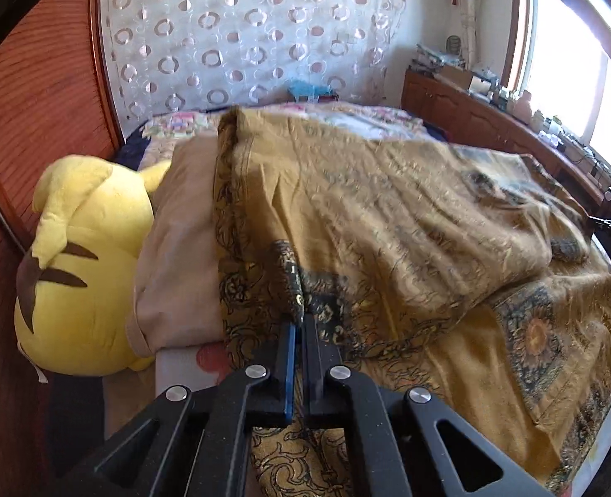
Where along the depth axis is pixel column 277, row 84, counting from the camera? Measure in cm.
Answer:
roughly 160.4 centimeters
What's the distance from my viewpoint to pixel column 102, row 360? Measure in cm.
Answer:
roughly 22.9 centimeters
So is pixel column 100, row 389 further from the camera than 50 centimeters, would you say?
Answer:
no
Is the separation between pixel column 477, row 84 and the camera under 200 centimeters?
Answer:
yes
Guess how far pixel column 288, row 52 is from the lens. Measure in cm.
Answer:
roughly 144.2 centimeters
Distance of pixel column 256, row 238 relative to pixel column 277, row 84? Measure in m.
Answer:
roughly 1.908 meters
